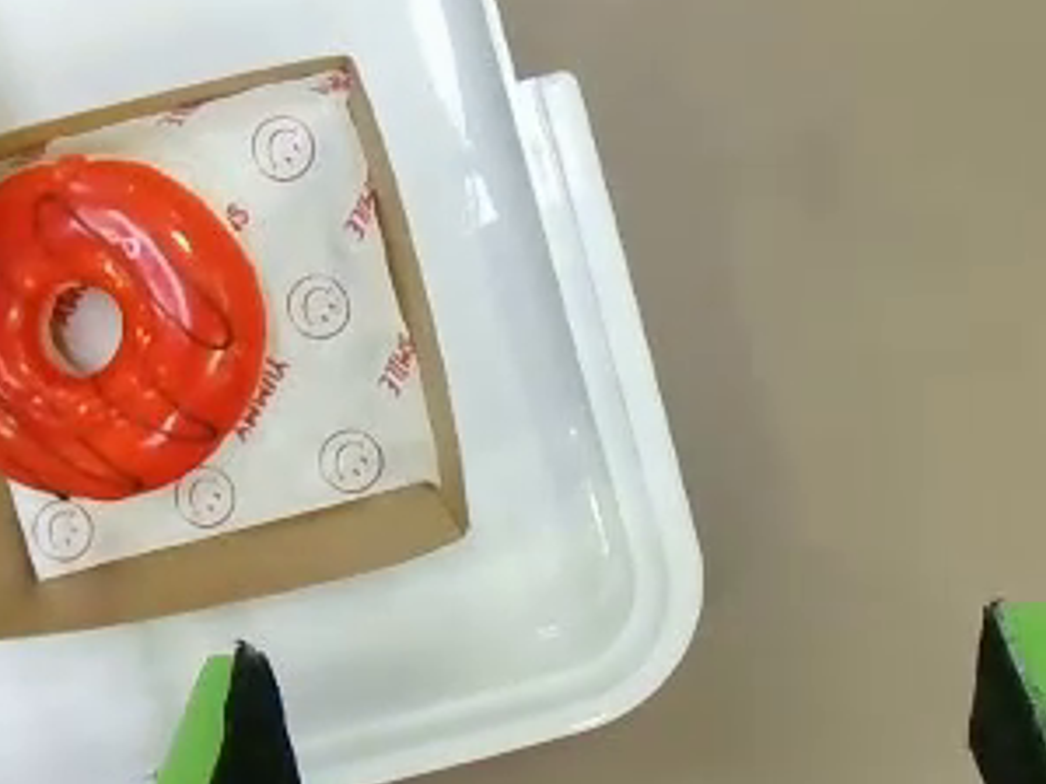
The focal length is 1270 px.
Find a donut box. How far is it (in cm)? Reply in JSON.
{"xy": [19, 596], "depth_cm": 33.7}
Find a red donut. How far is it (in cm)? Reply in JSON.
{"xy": [68, 229], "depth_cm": 31.0}
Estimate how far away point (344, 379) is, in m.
0.35
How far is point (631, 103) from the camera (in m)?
0.36
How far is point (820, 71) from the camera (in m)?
0.36
